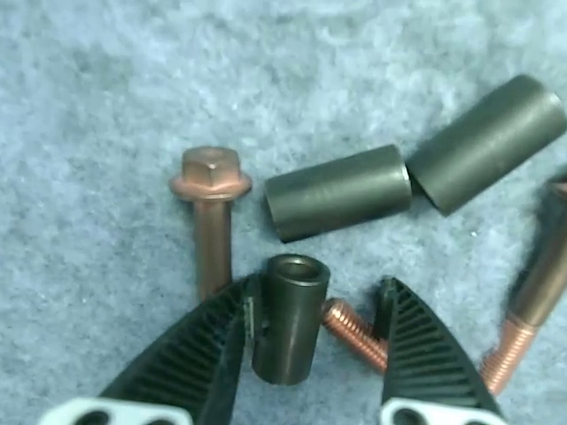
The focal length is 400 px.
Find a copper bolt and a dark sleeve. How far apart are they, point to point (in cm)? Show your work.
Copper bolt: at (210, 221), depth ≈ 10.2 cm
Dark sleeve: at (287, 320), depth ≈ 10.4 cm
Offset in the image plane ≈ 3.2 cm
Depth offset = 10.4 - 10.2 = 0.2 cm
Straight-line distance = √(offset in the image plane² + depth offset²) = √(3.2² + 0.2²) = 3.2 cm
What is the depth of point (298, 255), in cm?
11.5
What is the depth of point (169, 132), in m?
0.10
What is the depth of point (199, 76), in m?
0.10
